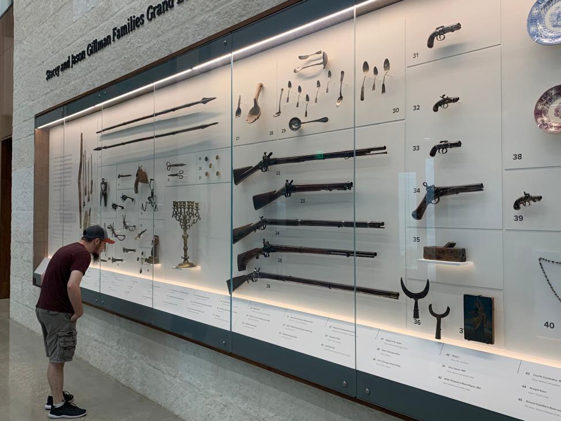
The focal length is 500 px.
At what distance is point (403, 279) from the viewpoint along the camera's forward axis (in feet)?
8.24

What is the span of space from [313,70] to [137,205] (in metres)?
2.53

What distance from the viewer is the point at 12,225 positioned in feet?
27.0

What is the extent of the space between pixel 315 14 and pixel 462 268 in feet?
5.41

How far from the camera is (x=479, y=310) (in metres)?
2.21

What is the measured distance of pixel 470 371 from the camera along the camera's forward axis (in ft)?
7.19

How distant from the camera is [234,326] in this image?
3465 mm

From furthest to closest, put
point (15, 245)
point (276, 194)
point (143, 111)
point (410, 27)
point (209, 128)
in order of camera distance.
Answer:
point (15, 245)
point (143, 111)
point (209, 128)
point (276, 194)
point (410, 27)

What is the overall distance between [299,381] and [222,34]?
2.43 m

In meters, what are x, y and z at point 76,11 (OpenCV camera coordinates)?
(-2.53, -2.47, 6.14)

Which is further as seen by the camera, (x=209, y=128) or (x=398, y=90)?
(x=209, y=128)

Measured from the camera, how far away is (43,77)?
279 inches

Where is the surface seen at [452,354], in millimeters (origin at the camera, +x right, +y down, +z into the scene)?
(767, 639, 2261)

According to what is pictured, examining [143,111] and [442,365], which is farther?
[143,111]

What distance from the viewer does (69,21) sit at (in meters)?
6.32

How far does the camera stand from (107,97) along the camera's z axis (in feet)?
17.1

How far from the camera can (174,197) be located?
4270 millimetres

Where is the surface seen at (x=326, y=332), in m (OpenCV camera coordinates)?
(0.26, 0.69, 2.86)

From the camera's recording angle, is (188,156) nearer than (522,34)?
No

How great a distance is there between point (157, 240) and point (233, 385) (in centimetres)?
152

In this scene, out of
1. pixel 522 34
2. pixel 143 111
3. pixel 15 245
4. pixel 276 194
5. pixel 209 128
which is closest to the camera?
pixel 522 34

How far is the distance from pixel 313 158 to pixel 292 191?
0.26m

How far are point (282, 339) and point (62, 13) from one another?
5.58 m
